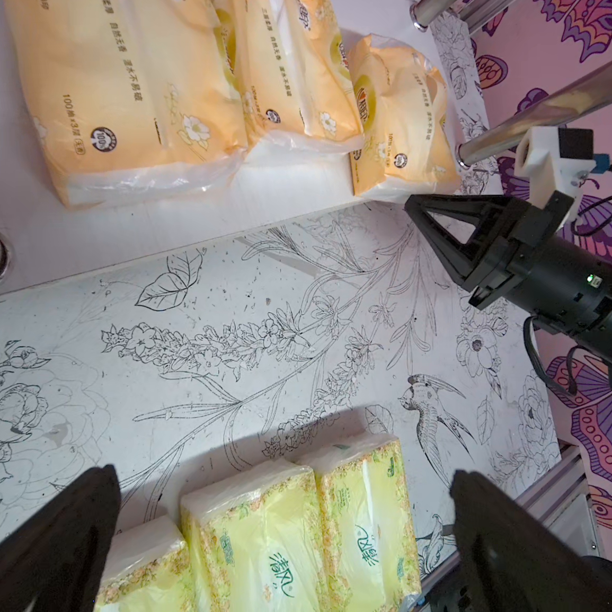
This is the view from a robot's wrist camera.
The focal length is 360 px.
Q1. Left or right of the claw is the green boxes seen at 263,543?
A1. Left, that's it.

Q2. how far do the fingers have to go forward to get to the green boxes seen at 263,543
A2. Close to 3.3 in.

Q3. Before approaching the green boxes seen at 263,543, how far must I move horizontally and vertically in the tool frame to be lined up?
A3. Move the gripper 0.6 in left and 6.8 in down.

